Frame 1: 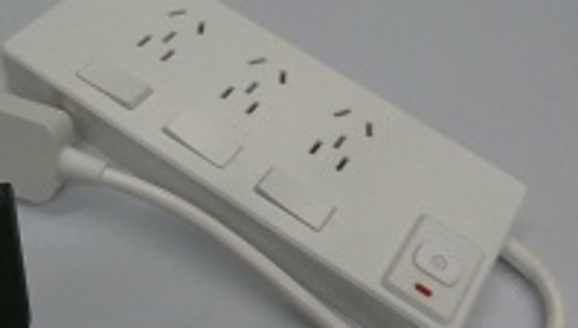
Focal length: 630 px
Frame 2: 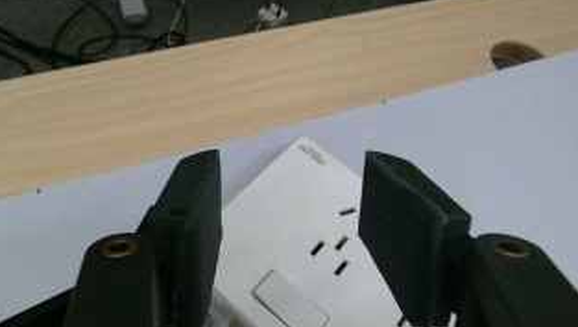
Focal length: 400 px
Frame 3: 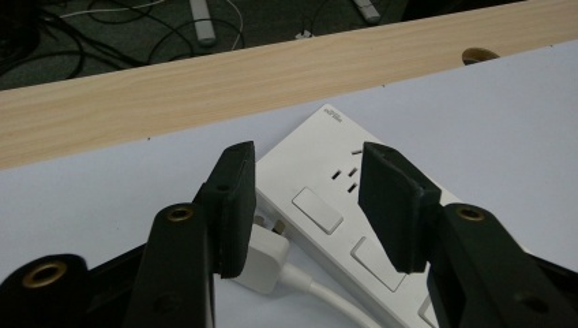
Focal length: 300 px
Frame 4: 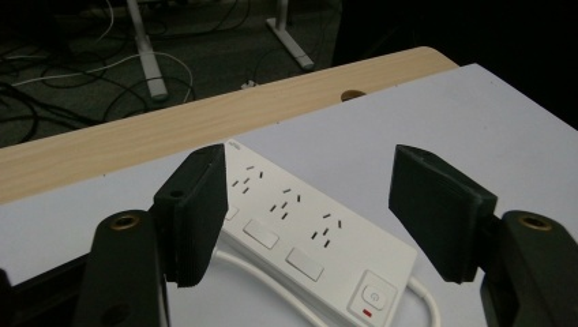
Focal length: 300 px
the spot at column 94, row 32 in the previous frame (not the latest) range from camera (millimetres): 1170
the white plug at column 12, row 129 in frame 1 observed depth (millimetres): 226
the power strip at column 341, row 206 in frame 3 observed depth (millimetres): 176
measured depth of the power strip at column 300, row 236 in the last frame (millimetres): 252
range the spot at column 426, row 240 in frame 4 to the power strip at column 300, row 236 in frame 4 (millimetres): 169
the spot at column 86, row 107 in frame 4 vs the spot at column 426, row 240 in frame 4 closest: spot at column 426, row 240 in frame 4
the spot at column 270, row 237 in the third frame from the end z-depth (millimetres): 169
